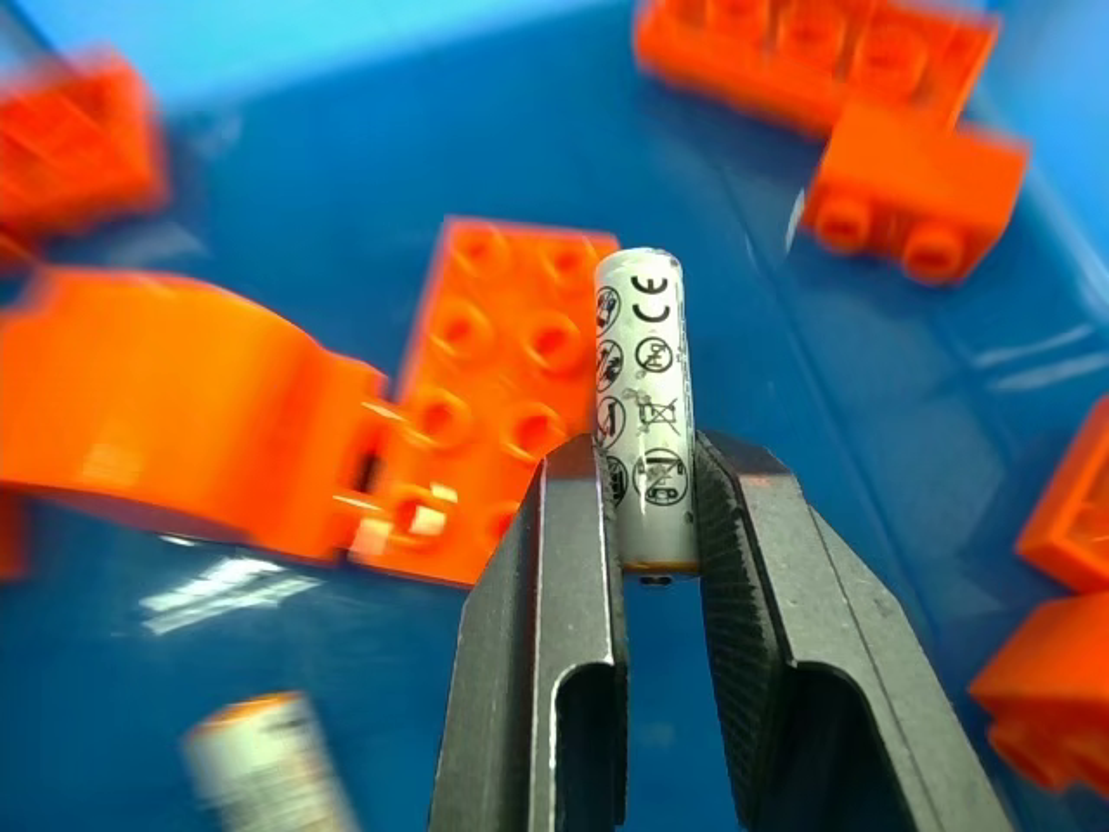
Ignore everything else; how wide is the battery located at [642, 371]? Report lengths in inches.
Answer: 0.5 in
